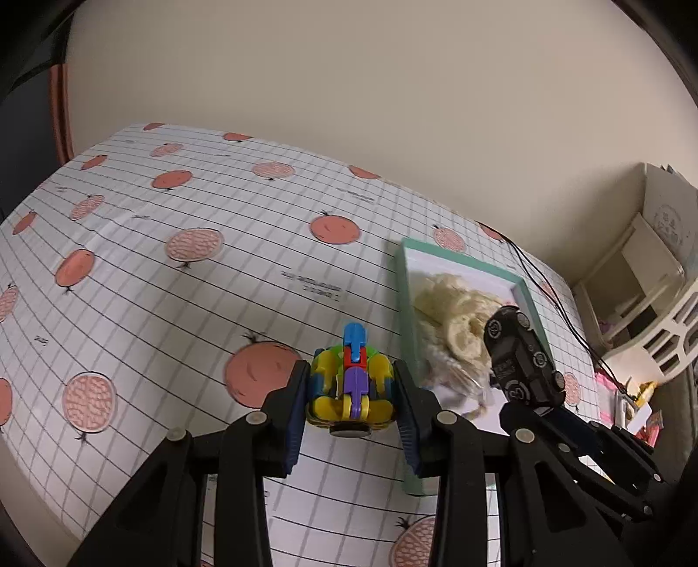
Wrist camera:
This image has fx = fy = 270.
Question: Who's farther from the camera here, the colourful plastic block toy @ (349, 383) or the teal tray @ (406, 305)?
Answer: the teal tray

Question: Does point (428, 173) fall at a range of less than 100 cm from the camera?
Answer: yes

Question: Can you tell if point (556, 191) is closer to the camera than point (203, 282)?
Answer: no

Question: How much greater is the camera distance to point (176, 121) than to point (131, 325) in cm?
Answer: 27.1 cm

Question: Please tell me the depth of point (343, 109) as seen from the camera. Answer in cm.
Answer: 43.8 cm

